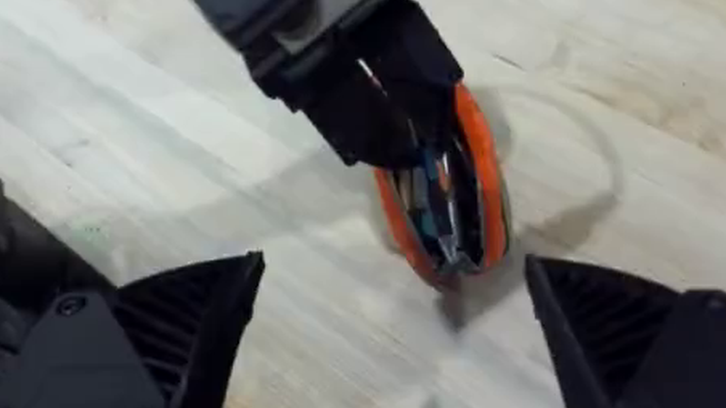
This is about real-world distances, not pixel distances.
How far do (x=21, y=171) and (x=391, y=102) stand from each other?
0.463m

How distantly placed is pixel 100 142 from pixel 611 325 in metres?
0.588

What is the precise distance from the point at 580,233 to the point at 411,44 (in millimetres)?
243

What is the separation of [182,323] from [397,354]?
345 millimetres

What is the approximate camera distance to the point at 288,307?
505 mm

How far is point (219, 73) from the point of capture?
0.618 m

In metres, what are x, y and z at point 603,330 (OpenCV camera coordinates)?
(0.057, 0.030, 0.136)

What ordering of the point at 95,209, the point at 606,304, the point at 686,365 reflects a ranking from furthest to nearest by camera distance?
the point at 95,209
the point at 606,304
the point at 686,365

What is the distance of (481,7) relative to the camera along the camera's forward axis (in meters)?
0.581

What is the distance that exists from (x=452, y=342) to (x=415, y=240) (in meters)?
0.100

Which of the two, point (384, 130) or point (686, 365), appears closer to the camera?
point (686, 365)

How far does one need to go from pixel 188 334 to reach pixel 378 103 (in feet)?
0.728

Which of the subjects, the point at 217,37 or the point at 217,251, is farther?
the point at 217,37

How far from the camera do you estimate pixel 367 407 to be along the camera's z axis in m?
0.460

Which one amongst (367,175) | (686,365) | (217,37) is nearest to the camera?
(686,365)

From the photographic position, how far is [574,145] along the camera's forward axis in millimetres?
505

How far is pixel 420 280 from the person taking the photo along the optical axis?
1.604 ft

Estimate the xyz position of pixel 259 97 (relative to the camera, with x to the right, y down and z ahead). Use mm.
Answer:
(-103, -107, 595)

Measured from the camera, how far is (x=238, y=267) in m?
0.171

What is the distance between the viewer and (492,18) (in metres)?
0.574

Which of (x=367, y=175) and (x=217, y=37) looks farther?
(x=217, y=37)

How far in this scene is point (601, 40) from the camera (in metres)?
0.539

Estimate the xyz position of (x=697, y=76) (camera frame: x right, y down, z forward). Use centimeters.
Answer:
(29.4, -11.2, 50.6)
